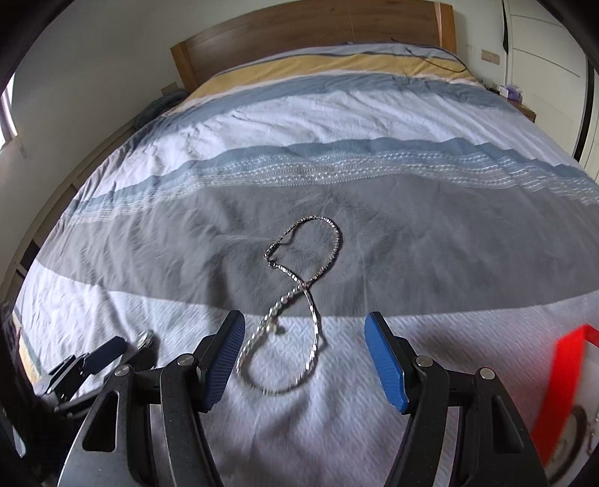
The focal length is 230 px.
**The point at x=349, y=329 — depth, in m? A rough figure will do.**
about 0.15 meters

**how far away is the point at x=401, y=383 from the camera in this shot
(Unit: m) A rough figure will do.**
about 0.07 meters

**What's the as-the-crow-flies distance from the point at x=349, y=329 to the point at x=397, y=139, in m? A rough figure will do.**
about 0.28 meters

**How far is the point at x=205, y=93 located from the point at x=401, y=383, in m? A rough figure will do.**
about 1.30 meters

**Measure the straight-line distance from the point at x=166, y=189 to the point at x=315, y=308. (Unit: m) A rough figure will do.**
about 0.32 meters

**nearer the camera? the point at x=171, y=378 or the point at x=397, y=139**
the point at x=171, y=378

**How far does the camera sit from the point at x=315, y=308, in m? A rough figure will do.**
about 0.16 meters

